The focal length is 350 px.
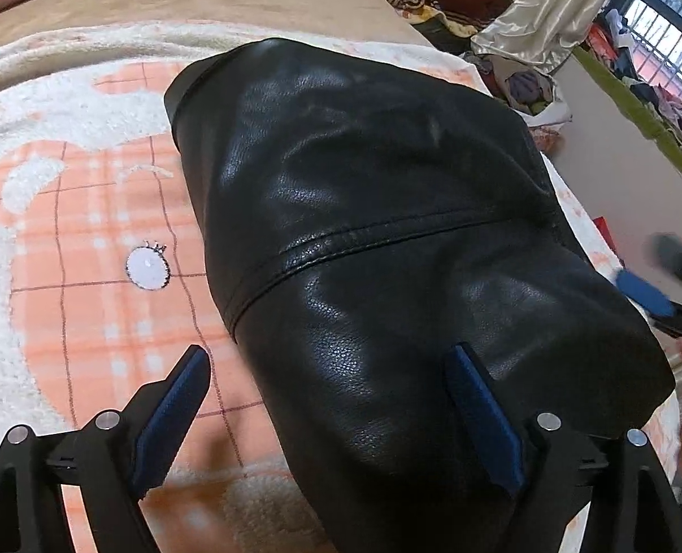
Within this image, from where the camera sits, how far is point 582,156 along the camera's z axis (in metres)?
1.30

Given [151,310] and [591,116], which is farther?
[591,116]

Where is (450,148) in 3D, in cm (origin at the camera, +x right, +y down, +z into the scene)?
(5.0, -5.8, 14.7)

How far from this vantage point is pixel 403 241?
0.408 feet

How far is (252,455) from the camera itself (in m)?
0.15

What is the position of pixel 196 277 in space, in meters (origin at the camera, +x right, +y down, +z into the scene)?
(-0.082, 0.001, 0.185)

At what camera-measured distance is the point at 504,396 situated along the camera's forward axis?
84 mm

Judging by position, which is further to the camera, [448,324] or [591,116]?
[591,116]

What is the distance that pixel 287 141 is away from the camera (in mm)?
128

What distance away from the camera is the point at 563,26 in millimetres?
1063

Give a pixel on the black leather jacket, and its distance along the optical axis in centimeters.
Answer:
[383,263], 11.9 centimeters

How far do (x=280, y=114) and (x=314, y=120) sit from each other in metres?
0.01

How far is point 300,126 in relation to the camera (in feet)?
0.43

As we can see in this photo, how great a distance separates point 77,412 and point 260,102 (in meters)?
0.17

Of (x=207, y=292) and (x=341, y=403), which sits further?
(x=207, y=292)

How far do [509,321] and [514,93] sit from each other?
55.76 inches

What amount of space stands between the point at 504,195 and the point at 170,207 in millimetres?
195

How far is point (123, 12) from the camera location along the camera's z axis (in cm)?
35.4
